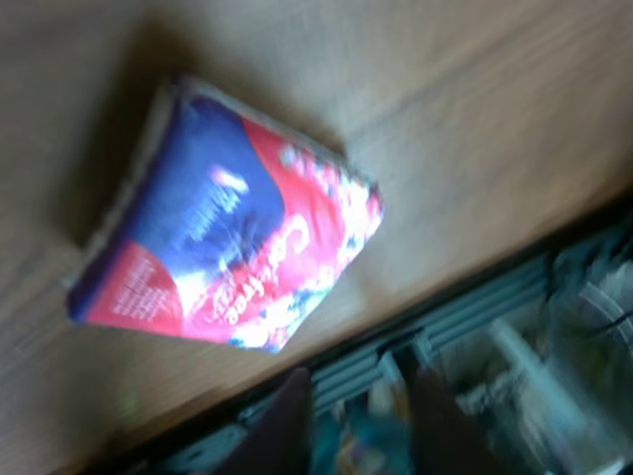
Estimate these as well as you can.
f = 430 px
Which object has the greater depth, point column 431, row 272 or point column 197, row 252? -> Point column 431, row 272.
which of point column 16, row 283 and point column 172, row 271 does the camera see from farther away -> Point column 16, row 283.
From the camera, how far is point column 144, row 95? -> About 0.220 meters.
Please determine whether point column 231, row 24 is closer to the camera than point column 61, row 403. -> Yes.
